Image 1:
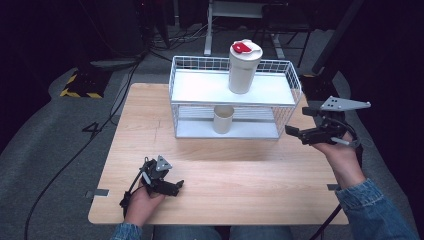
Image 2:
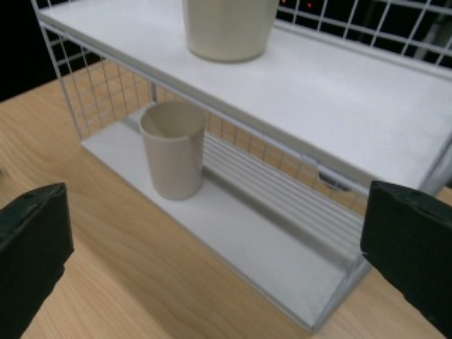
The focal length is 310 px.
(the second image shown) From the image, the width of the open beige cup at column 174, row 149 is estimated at 7 centimetres.
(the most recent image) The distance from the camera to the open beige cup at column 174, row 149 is 32 centimetres.
